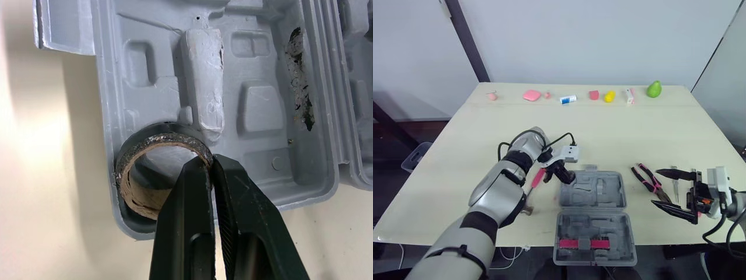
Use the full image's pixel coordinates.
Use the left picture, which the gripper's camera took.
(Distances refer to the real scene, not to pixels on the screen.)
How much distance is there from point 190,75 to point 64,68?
5.7cm

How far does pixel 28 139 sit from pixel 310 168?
0.140 metres

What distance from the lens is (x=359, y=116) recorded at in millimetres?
142

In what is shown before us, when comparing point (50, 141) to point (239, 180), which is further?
point (50, 141)

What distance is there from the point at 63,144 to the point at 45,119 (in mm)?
13

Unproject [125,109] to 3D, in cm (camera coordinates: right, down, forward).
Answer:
(-2.6, -1.3, 10.0)

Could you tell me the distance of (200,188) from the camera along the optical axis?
7.3 cm

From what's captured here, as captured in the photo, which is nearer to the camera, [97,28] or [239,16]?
[97,28]

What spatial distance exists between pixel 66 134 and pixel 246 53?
0.101m

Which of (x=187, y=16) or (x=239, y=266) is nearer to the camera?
(x=239, y=266)

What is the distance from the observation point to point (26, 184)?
97 mm

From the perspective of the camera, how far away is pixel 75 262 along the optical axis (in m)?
0.098

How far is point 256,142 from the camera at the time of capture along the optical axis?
0.125m

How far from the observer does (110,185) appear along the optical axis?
91mm

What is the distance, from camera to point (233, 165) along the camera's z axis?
0.087 metres

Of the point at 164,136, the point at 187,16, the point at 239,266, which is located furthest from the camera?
the point at 187,16

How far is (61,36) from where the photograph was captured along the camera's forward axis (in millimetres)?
86

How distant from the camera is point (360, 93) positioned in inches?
5.60

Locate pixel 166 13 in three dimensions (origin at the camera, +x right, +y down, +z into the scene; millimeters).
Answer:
(-10, -60, 109)

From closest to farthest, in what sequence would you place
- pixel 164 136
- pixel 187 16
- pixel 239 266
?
pixel 239 266, pixel 164 136, pixel 187 16

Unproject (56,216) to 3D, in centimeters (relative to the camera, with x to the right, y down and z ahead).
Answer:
(-5.6, 3.3, 9.8)

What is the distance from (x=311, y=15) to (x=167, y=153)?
0.110 m

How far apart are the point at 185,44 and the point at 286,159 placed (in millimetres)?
83
